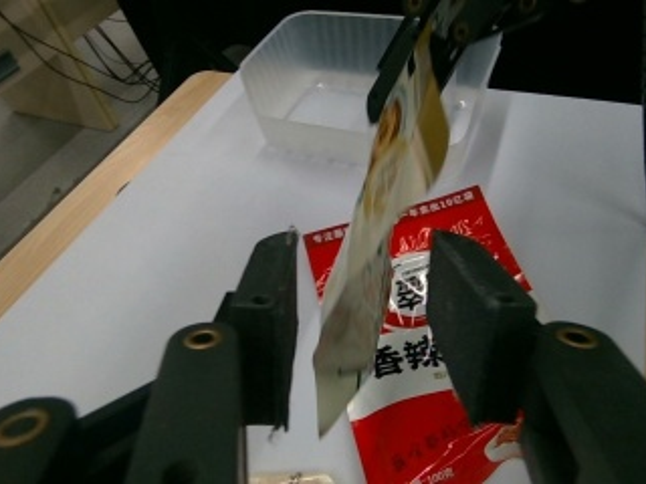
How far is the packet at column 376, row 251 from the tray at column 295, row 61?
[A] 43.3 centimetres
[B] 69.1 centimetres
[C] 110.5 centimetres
[A] 43.3 centimetres
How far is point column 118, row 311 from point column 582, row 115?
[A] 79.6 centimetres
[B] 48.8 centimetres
[B] 48.8 centimetres
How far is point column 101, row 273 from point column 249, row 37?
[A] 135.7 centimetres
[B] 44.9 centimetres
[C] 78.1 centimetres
[A] 135.7 centimetres
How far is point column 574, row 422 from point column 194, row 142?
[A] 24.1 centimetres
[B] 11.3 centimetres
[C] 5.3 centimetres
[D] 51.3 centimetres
[D] 51.3 centimetres
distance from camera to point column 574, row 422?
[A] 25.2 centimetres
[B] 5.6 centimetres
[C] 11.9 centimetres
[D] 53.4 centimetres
[B] 5.6 centimetres
